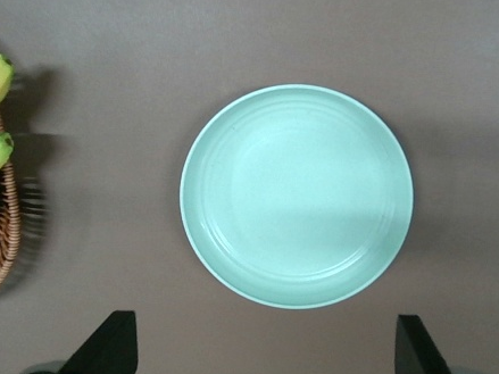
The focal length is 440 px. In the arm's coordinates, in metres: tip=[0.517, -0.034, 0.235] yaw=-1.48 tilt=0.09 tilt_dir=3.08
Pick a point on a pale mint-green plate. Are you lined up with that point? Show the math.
Pale mint-green plate: at (297, 184)
Where the gripper would land: (286, 196)
Offset right in the image ≈ 0.010 m
Offset up in the image ≈ 0.010 m
Image right, in the arm's axes = (cos(yaw), sin(yaw)) = (cos(-1.48), sin(-1.48)) = (0.091, -0.996)
Image up, in the arm's axes = (-sin(yaw), cos(yaw)) = (0.996, 0.091)
Move = offset right × image right + offset up × image up = 0.010 × (0.091, -0.996) + 0.010 × (0.996, 0.091) = (0.011, -0.009) m
Target = tip + move = (0.517, -0.034) + (0.011, -0.009) = (0.528, -0.043) m
Distance to move = √(0.011² + (-0.009)²) = 0.014 m
Lined up (within 0.02 m)? 0.014 < 0.02, so yes
